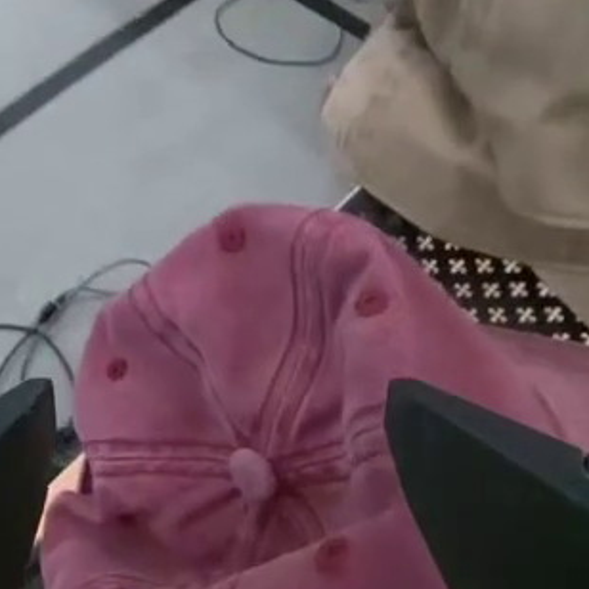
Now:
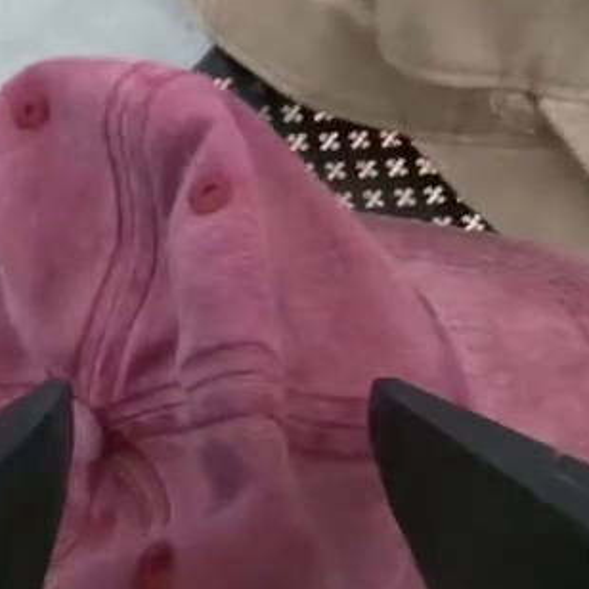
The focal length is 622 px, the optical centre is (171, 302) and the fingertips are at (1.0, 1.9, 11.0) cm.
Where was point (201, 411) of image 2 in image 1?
[363, 450]
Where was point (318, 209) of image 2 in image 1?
[449, 320]
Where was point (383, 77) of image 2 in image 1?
[504, 219]
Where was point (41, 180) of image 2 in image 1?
[238, 288]
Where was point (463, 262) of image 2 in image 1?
[577, 369]
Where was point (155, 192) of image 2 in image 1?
[325, 301]
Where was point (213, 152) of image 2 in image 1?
[373, 274]
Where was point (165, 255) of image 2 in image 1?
[332, 346]
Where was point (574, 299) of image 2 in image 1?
out of view
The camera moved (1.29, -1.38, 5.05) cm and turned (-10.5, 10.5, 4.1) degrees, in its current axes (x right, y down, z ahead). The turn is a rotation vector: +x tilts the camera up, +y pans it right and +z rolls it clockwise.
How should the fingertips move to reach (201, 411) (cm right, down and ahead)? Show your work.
Same point in image 1: (363, 450)
Lens distortion: small
Without the rotation = (363, 450) rotated by (10.5, -10.5, -4.1) degrees = (246, 321)
Disparity in y = 321 - 411 = -90 px
Pixels from centre = 321 - 302 = 19 px
Depth = (focal length × move down - pixels from centre × move ahead) / disparity = (622 × (-1.38) - 19 × 5.05) / (-90) = (-858.36 - 95.95) / (-90) = -954.31 / (-90) = 10.6 cm
Right of the camera = (x - centre x) × depth / focal length = (201 - 171) × 10.6 / 622 = 0.5 cm
Down from the camera = (y - centre y) × depth / focal length = (411 - 302) × 10.6 / 622 = 1.9 cm
Offset = (right, down, depth) - fingertips = (0.5, 1.9, 10.6) - (1.0, 1.9, 11.0) = (-0.5, 0.0, -0.4) cm
Would closing now pinch that exact spot? yes
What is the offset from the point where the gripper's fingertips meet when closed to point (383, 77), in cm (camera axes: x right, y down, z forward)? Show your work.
Same point in image 1: (504, 219)
Lens distortion: small, but there's too little parallax to triangulate reliably
Estimated depth ≈ 17.8 cm
Right of the camera = (x - centre x) × depth / focal length = (383 - 171) × 17.8 / 622 = 6.1 cm
Down from the camera = (y - centre y) × depth / focal length = (77 - 302) × 17.8 / 622 = -6.4 cm
Offset = (right, down, depth) - fingertips = (6.1, -6.4, 17.8) - (1.0, 1.9, 11.0) = (5.1, -8.3, 6.8) cm
Would closing now pinch that exact spot? no
